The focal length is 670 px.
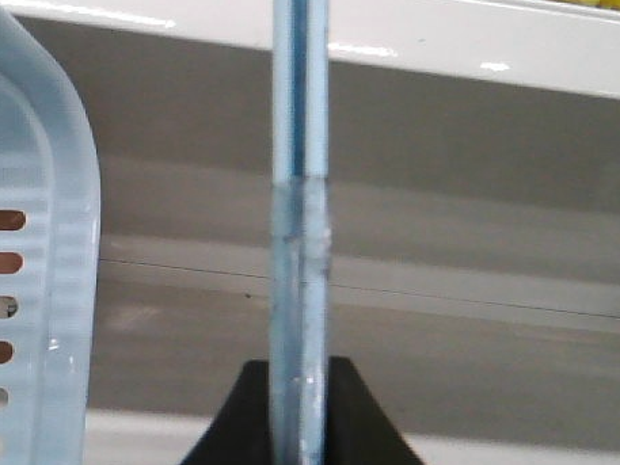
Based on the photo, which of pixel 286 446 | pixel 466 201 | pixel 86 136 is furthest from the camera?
pixel 466 201

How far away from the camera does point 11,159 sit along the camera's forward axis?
0.24 metres

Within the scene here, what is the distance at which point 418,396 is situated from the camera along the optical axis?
1.763ft

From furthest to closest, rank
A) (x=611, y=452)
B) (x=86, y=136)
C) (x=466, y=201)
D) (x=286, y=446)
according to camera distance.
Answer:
(x=466, y=201) → (x=611, y=452) → (x=86, y=136) → (x=286, y=446)

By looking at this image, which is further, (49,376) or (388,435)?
(49,376)

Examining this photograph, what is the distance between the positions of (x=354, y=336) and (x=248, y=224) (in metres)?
0.14

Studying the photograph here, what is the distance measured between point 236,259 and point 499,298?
0.29m

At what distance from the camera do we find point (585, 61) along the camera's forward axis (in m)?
0.26

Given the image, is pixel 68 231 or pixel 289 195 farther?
pixel 68 231

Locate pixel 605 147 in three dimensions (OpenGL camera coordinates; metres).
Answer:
(0.252, 0.073, -0.574)

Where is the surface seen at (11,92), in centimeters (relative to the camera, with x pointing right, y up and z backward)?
(-10.1, 4.7, -22.6)

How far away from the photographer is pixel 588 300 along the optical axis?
0.69 metres

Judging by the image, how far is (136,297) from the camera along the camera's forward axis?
589mm

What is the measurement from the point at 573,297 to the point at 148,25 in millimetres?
582

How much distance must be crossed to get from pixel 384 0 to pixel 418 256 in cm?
42.2

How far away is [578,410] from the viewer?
55.6 centimetres

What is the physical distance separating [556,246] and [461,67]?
1.535ft

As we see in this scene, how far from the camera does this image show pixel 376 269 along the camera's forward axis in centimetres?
65.0

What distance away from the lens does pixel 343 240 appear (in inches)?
23.63

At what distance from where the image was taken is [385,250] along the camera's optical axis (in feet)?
2.11

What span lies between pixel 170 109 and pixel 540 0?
341mm

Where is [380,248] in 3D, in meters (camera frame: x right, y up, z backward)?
(0.068, -0.016, -0.641)

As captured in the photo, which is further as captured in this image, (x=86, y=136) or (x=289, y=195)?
(x=86, y=136)
